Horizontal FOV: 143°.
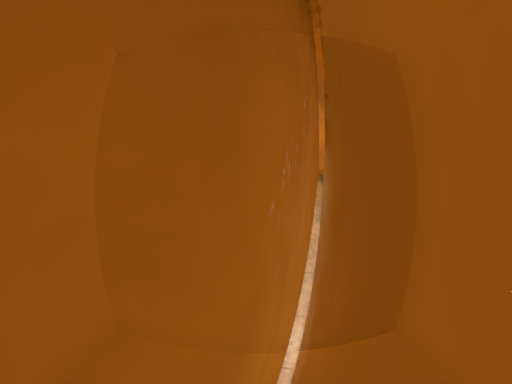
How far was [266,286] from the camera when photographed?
14.48 inches

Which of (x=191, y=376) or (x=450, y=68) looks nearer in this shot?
(x=450, y=68)

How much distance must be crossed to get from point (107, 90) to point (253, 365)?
50.0 centimetres

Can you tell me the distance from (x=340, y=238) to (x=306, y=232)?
1349 millimetres

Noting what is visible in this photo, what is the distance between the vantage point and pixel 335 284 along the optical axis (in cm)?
11.8

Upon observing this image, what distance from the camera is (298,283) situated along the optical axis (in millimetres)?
1247

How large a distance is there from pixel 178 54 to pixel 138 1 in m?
0.04

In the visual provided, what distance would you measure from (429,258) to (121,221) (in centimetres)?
10.6

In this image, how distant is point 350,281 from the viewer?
0.236 ft

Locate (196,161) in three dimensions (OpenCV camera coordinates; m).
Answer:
(-0.041, -0.021, 0.137)

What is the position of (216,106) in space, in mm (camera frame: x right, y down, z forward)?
(-32, -69, 155)

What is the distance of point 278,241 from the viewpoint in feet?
1.44

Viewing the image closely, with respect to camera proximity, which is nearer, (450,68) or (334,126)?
(450,68)

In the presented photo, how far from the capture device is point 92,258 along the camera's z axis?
64 mm

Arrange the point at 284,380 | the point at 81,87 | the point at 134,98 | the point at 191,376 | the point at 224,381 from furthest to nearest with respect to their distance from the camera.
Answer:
1. the point at 284,380
2. the point at 224,381
3. the point at 191,376
4. the point at 134,98
5. the point at 81,87

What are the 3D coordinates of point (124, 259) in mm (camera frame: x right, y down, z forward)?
(-64, 33, 82)

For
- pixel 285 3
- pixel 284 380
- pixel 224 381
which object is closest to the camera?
pixel 224 381

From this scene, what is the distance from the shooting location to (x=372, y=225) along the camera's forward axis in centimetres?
5.3

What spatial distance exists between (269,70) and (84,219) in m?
0.32

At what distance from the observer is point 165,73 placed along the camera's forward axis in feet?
0.32

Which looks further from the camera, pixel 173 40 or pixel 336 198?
pixel 336 198

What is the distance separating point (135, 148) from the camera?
8.6 cm

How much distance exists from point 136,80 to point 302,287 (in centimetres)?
205.6
